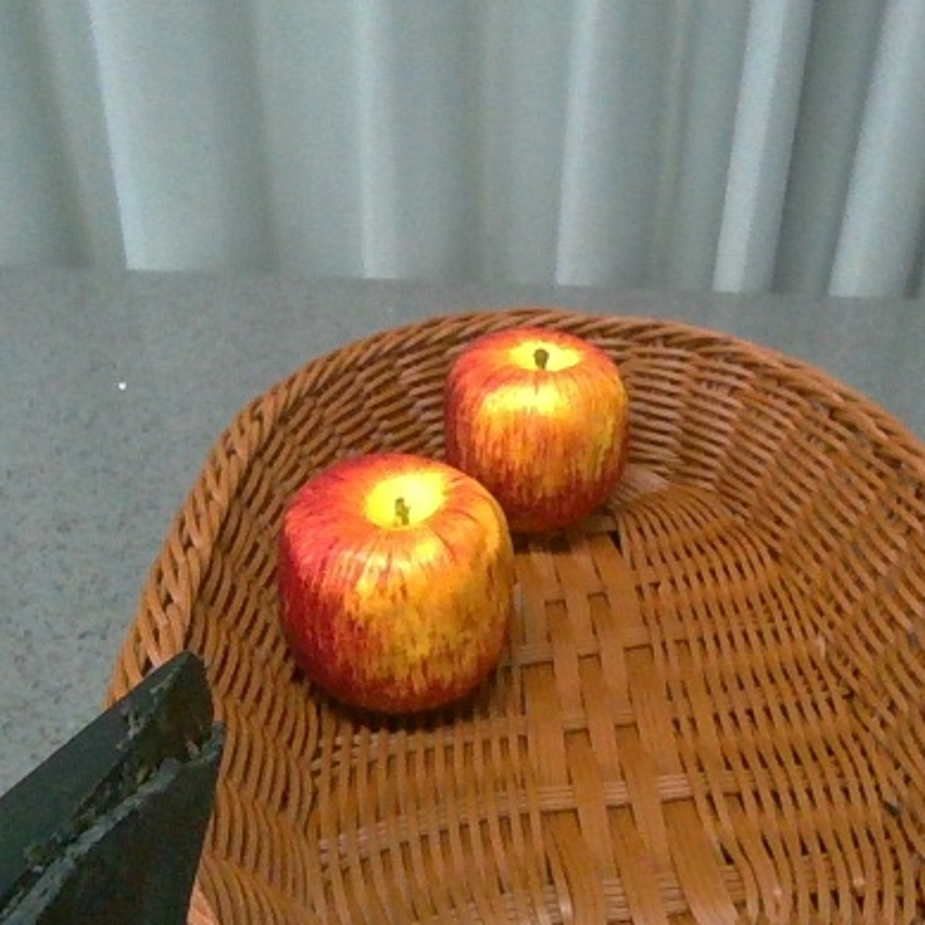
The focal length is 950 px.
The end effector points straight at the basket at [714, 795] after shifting 1.9 inches to the right and 5.5 inches down.
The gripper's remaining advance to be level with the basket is 4.0 inches.
